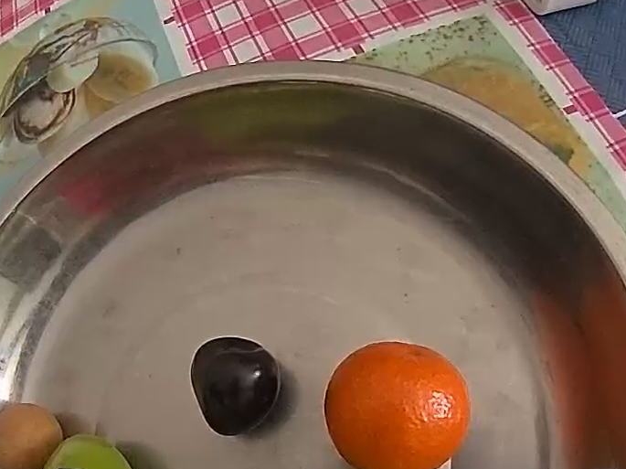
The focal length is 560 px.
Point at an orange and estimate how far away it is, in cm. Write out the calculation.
Pixel: (394, 397)
Endpoints: (324, 410), (469, 410)
Apparent size = 469 - 324 = 145 px
Real size: about 3.6 cm
Depth = focal length * real size / apparent size = 560 * 3.6 / 145 = 13.9 cm
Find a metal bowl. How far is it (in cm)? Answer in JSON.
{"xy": [313, 211], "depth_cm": 18.1}
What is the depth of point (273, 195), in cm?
18.4
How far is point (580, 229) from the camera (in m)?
0.138
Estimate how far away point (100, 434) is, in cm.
17.3
